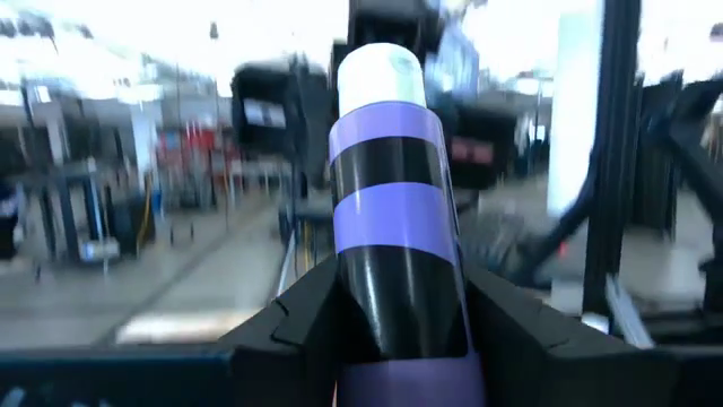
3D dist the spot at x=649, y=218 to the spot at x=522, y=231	4.01 metres
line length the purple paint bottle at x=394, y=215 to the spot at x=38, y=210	4.83 metres
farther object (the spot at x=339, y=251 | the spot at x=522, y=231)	The spot at x=522, y=231
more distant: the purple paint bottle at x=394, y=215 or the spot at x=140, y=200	The spot at x=140, y=200
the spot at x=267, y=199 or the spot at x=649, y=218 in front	The spot at x=649, y=218
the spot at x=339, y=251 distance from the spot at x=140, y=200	4.51 metres
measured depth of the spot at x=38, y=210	3.64 metres
